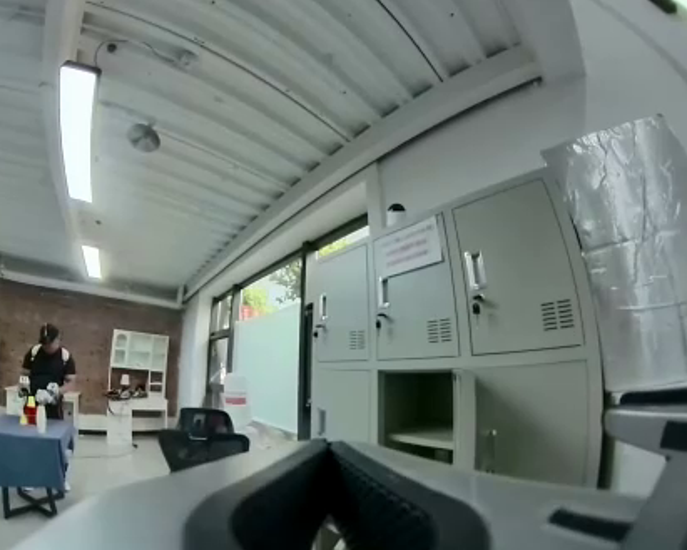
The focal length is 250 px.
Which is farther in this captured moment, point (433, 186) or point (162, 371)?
point (162, 371)

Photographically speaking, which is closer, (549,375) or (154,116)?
(549,375)

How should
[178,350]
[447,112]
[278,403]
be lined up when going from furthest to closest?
1. [178,350]
2. [278,403]
3. [447,112]

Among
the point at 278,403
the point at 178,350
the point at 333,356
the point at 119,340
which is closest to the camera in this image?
the point at 333,356

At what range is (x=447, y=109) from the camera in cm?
127.8

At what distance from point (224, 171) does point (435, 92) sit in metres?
1.610

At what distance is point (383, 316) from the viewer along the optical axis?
776 mm

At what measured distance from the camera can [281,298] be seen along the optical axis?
270.5cm

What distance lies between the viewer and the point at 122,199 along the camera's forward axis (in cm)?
196.3

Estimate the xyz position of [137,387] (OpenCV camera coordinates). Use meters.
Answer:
(-3.504, 1.793, 3.239)

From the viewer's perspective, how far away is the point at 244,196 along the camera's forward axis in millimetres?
2222

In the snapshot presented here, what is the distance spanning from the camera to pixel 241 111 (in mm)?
1447

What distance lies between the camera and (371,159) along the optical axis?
1.659 m

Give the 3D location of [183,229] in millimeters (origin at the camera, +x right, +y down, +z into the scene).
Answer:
(-1828, -570, 2616)

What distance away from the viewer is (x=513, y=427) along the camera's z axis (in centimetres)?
43.6

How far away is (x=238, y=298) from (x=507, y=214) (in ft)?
11.479

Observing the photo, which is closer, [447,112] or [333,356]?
[333,356]

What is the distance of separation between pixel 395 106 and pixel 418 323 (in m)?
1.473

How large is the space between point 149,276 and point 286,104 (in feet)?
12.822

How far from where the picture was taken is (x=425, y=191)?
1372 millimetres

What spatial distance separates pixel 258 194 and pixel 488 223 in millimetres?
2061

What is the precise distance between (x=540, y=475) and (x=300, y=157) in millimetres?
2161

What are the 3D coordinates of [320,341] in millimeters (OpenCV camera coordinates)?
(-91, 260, 954)
